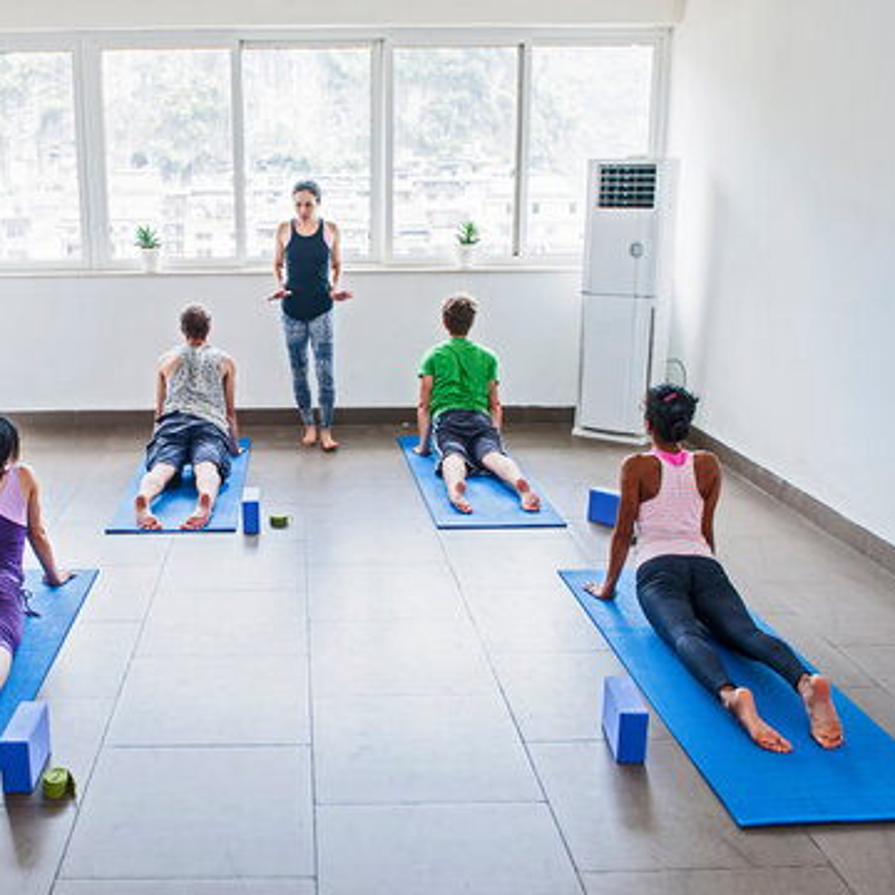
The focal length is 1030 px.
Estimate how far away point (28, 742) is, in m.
2.520
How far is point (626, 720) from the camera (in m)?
2.633
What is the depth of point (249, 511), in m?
4.422
